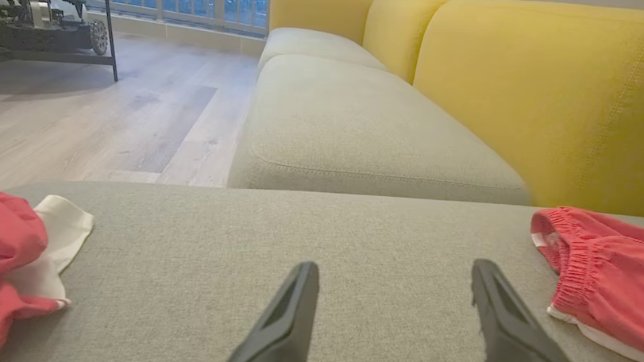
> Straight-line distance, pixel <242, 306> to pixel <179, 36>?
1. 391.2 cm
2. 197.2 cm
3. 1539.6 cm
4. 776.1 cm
1
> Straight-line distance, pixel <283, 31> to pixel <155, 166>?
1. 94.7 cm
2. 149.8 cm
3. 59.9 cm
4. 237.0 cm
2
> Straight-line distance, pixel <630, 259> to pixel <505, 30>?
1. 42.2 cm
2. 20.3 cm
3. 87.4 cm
3
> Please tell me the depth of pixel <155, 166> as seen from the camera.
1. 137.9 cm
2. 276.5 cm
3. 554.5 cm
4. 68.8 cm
1
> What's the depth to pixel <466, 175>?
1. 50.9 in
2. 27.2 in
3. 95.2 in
2
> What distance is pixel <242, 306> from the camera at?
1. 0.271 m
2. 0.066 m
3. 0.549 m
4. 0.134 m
1
